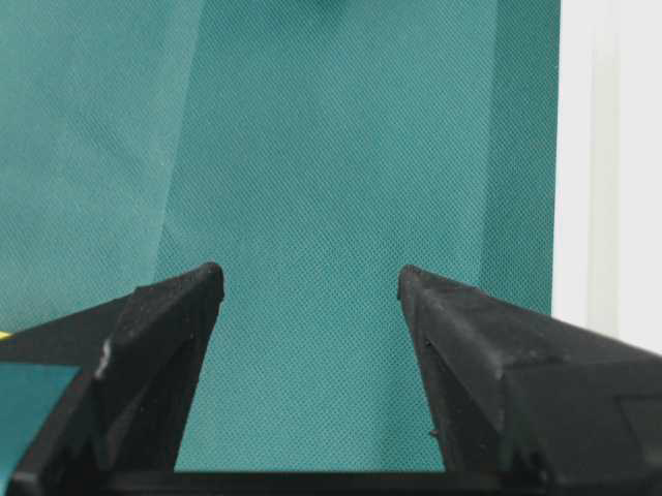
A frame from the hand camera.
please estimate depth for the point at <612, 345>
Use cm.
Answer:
9.6 centimeters
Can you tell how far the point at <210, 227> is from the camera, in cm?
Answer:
24.8 centimeters
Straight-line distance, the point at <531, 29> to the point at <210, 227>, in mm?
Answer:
151 millimeters
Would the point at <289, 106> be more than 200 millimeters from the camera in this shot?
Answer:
Yes
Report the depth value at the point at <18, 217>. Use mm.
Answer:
243 millimeters
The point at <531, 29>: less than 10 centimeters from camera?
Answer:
No
